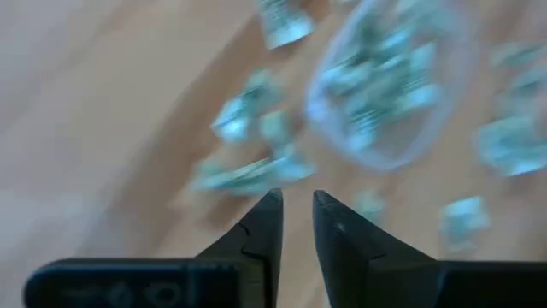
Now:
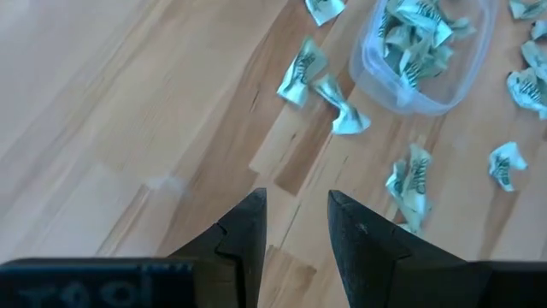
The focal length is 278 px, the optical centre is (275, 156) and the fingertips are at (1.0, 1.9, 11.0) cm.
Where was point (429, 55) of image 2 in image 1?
[388, 104]
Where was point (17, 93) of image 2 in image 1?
out of view
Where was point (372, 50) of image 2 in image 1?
[319, 92]
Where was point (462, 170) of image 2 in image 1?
[412, 223]
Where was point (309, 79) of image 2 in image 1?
[256, 113]
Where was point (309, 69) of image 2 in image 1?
[256, 102]
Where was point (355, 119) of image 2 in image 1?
[299, 163]
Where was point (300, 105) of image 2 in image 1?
[235, 144]
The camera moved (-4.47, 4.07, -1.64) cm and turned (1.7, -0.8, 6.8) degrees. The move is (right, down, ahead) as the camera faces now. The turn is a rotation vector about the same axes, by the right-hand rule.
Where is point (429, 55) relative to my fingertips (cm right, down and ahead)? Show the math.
Match in image 1: (388, 104)
Lens distortion: small
With the camera's turn undone = (388, 104) rotated by (-1.7, 0.8, -6.8) degrees = (385, 99)
Parallax in x = 385 - 429 = -44 px
Pixels from centre = 385 - 275 = 110 px
Depth = (focal length · move right - pixels from centre · move ahead) / parallax = (278 · (-4.47) - 110 · (-1.64)) / (-44) = (-1242.66 - (-180.4)) / (-44) = -1062.26 / (-44) = 24.1 cm
Right of the camera ≈ 13.5 cm
Down from the camera ≈ -8.9 cm
Offset = (right, down, depth) - fingertips = (13.5, -8.9, 24.1) - (1.0, 1.9, 11.0) = (12.5, -10.8, 13.1) cm
Between the fingers? no
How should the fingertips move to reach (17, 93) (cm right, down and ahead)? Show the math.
Match in image 1: out of view, so can't triangulate
Depth ≈ 17.3 cm
Right of the camera ≈ -16.3 cm
Down from the camera ≈ -4.0 cm
Offset = (right, down, depth) - fingertips = (-16.3, -4.0, 17.3) - (1.0, 1.9, 11.0) = (-17.3, -5.9, 6.3) cm
Between the fingers? no
